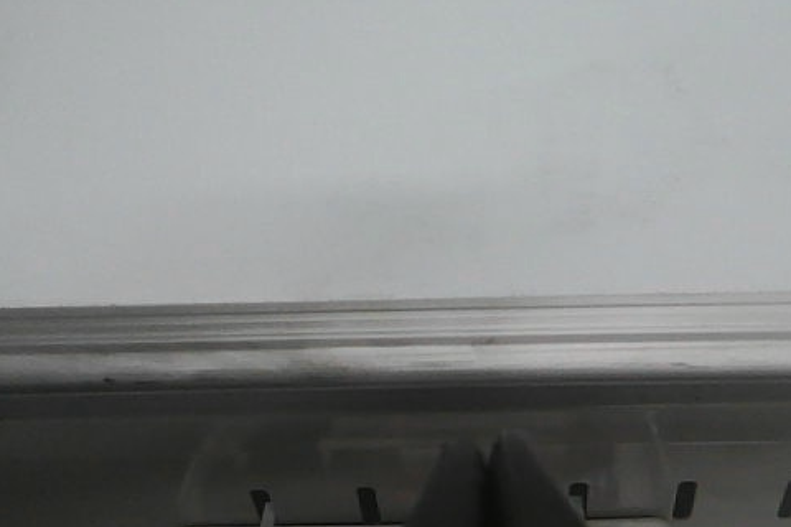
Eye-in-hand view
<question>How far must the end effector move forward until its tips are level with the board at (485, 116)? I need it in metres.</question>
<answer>0.103 metres.</answer>
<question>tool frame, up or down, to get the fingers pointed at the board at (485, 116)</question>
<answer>Up.</answer>
